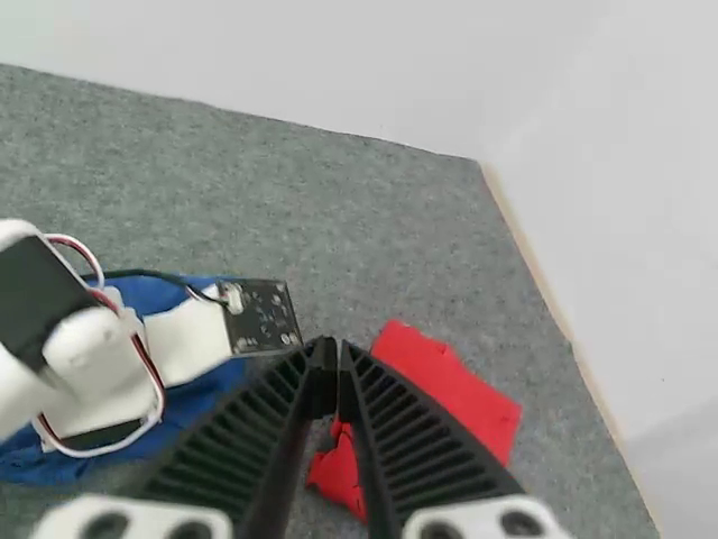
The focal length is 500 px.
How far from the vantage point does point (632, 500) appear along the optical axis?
47.9cm

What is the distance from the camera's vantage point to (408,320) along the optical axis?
0.484m

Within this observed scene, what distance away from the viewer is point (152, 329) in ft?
0.720

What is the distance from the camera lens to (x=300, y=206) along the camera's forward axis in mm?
509

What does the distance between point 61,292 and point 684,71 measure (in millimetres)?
508

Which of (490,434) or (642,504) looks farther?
(642,504)

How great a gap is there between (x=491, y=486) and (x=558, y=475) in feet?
1.409

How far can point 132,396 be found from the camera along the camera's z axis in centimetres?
20.4

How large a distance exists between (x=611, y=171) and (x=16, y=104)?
564mm

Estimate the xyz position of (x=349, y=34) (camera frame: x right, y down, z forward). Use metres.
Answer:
(-0.019, -0.228, 0.490)

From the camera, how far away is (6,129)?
0.423m

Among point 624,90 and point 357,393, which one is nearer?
point 357,393

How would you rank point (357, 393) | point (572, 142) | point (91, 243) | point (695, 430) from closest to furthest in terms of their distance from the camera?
1. point (357, 393)
2. point (91, 243)
3. point (695, 430)
4. point (572, 142)

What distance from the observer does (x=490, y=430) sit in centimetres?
41.8

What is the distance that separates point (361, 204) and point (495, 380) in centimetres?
22.7

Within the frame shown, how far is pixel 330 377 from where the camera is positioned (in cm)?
12.2

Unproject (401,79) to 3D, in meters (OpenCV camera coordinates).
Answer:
(0.034, -0.205, 0.543)
